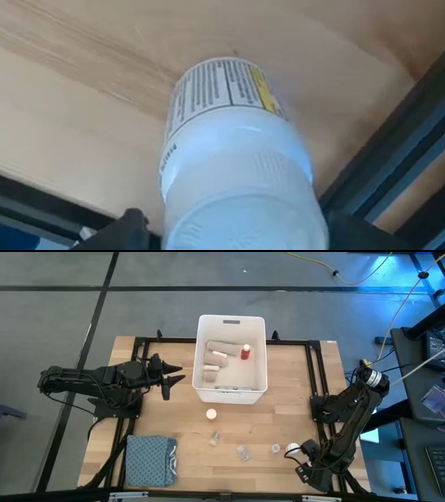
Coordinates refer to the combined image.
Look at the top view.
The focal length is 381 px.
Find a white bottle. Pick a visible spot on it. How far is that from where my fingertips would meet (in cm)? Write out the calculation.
Where the fingertips would meet: at (245, 225), depth ≈ 10.9 cm
White bottle: at (237, 194), depth ≈ 8.4 cm
Ahead = object depth − fingertip depth = 8.4 − 10.9 = -2.5 cm
Right of the fingertips ≈ -0.4 cm
Down from the fingertips ≈ -1.1 cm
Straight-line distance = √(ahead² + right² + down²) = √((-2.5)² + (-0.4)² + (-1.1)²) = 2.8 cm
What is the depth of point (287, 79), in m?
0.160
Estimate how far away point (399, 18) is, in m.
0.148
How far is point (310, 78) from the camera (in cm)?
16.1
